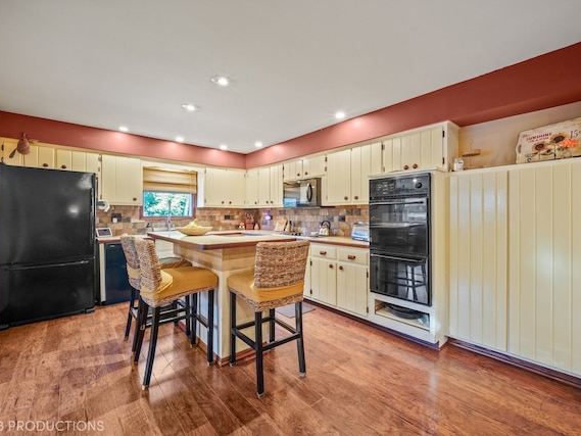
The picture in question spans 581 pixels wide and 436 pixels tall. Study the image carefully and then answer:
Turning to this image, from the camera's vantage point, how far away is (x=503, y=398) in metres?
1.86

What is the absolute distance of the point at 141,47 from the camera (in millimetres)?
2081

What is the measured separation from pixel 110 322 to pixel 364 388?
2878 millimetres

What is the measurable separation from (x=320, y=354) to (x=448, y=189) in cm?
200

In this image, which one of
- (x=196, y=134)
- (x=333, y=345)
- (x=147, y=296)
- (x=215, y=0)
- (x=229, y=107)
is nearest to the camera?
(x=215, y=0)

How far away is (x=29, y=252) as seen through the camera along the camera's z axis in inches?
122

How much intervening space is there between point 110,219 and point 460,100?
491 cm

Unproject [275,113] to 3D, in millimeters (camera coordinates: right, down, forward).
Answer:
(-189, -1308, 3416)

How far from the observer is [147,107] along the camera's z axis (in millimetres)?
3216

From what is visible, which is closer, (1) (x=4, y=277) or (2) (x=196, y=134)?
(1) (x=4, y=277)

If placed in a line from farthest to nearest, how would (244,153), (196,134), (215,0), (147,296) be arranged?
(244,153)
(196,134)
(147,296)
(215,0)

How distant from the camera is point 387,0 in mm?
1618

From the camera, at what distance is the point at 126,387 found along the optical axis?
1972 mm

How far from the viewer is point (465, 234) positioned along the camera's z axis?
252 centimetres

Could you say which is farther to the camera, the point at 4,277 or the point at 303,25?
the point at 4,277

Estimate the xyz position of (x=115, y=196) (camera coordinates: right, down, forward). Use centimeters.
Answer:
(-263, -32, 415)

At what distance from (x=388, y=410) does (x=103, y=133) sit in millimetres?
4758

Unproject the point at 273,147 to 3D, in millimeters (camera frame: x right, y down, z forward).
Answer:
(-313, -1290, 4979)

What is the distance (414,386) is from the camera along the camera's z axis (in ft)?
6.50

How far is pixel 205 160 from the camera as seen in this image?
5.08 metres

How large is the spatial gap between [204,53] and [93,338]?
9.44 ft

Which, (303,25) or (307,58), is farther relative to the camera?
(307,58)

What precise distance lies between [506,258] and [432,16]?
6.44ft
